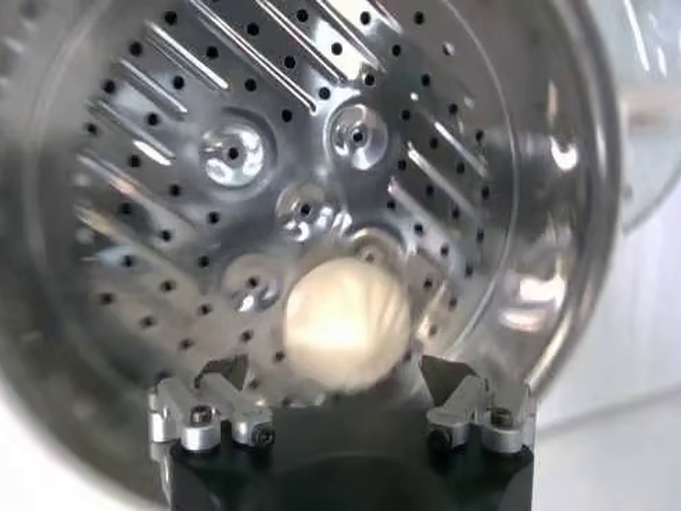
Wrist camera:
I want to know how far pixel (x=634, y=128) is from the camera.
About 51.4 cm
Could you estimate how far pixel (x=232, y=195) is from the camera?
About 24.7 cm
the camera and pixel (x=10, y=181) less than 41 cm apart? Reply YES or NO.
YES
Say the depth of pixel (x=610, y=133).
About 23.6 cm
Which is at less depth: pixel (x=354, y=47) or pixel (x=2, y=232)?
Pixel (x=2, y=232)
